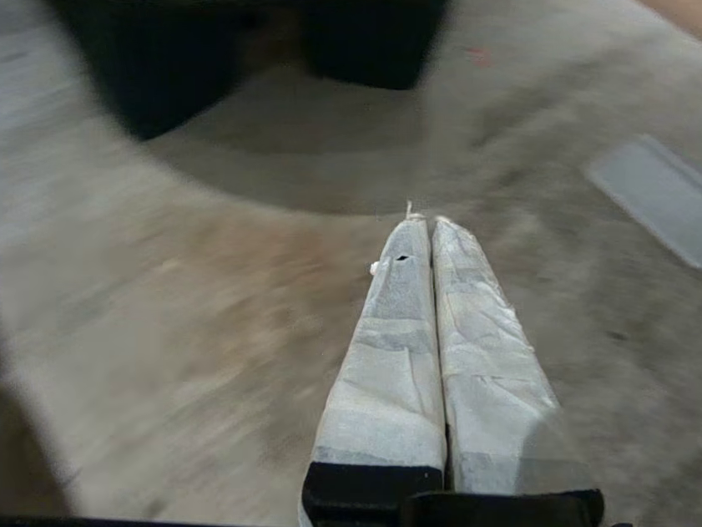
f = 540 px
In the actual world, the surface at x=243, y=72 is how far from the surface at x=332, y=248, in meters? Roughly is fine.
Close to 0.45m.
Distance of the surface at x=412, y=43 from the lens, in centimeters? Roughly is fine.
Its depth is about 98cm.
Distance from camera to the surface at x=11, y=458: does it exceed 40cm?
Yes
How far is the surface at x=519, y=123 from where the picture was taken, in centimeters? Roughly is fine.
Looks like 105cm.
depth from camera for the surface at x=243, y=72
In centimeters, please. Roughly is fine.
That's 108cm.
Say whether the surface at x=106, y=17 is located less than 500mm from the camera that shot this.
No
